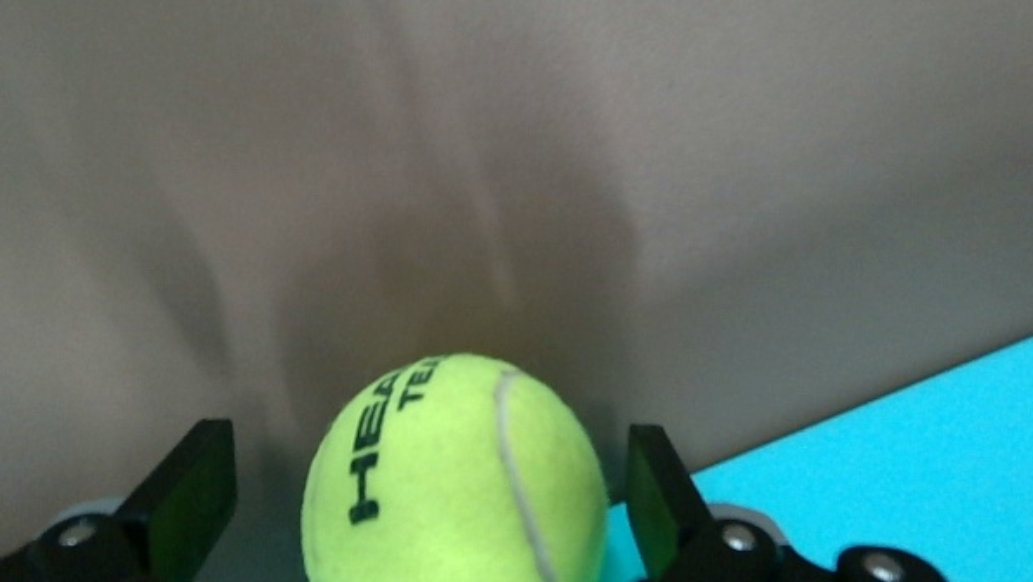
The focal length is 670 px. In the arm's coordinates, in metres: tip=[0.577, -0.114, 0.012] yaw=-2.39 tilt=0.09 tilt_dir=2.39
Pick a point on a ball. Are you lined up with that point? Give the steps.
Ball: pixel (455, 483)
Where the gripper would land: (437, 440)
Error right in the image ≈ 0.005 m
Error up in the image ≈ 0.014 m, ignoring height (the point only appears below the landing spot because of the viewpoint)
Image right, in the arm's axes = (cos(yaw), sin(yaw)) = (cos(-2.39), sin(-2.39)) = (-0.731, -0.683)
Image up, in the arm's axes = (-sin(yaw), cos(yaw)) = (0.683, -0.731)
Move = error right × image right + error up × image up = 0.005 × (-0.731, -0.683) + 0.014 × (0.683, -0.731) = (0.006, -0.014) m
Goal = tip + move = (0.577, -0.114) + (0.006, -0.014) = (0.583, -0.128) m
Length of the move = √(0.006² + (-0.014)²) = 0.015 m
Lined up (within 0.02 m)? 0.015 < 0.02, so yes
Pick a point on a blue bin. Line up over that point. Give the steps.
Blue bin: pixel (894, 471)
Where the gripper would land: (437, 440)
Error right in the image ≈ 0.112 m
Error up in the image ≈ -0.010 m
Image right, in the arm's axes = (cos(yaw), sin(yaw)) = (cos(-2.39), sin(-2.39)) = (-0.731, -0.683)
Image up, in the arm's axes = (-sin(yaw), cos(yaw)) = (0.683, -0.731)
Move = error right × image right + error up × image up = 0.112 × (-0.731, -0.683) + (-0.010) × (0.683, -0.731) = (-0.089, -0.069) m
Goal = tip + move = (0.577, -0.114) + (-0.089, -0.069) = (0.488, -0.183) m
Length of the move = √((-0.089)² + (-0.069)²) = 0.113 m
Lined up already (within 0.02 m)? 0.113 ≥ 0.02, so no
